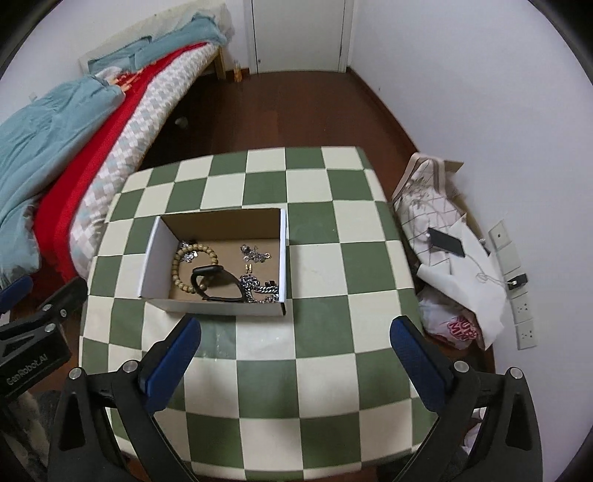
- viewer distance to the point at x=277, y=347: 257 millimetres
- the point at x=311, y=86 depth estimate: 1425 millimetres
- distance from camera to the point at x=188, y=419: 208 millimetres
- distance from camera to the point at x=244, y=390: 232 millimetres
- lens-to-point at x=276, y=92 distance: 1365 millimetres
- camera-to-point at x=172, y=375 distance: 74 millimetres
